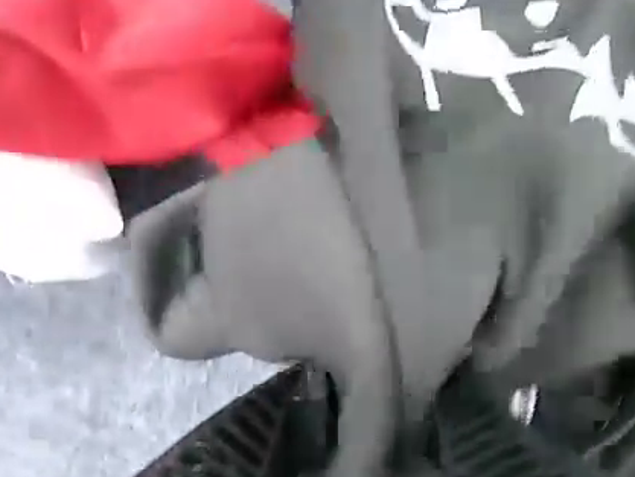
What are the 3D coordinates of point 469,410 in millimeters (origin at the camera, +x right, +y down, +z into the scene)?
(25, 29, 114)

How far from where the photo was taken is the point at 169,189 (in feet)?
0.775

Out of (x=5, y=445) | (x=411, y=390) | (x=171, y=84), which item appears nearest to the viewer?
(x=411, y=390)

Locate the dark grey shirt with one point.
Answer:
[573,246]

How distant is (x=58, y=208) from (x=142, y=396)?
0.077 m

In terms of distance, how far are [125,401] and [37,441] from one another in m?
0.031

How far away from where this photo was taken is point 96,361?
0.767 feet

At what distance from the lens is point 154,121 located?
185mm

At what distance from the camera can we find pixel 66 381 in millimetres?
233

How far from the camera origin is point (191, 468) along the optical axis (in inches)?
3.87

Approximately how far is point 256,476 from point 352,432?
0.097 ft

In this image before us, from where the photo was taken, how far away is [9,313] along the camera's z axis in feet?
0.771

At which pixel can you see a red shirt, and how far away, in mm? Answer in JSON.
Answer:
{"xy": [87, 46], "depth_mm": 165}

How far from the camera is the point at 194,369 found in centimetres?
23.4

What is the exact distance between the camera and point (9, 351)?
0.767 ft

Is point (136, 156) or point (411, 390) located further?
point (136, 156)

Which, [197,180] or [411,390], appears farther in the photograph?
[197,180]

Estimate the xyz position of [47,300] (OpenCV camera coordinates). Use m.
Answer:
(-0.089, 0.021, 0.235)

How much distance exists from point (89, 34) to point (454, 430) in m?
0.120
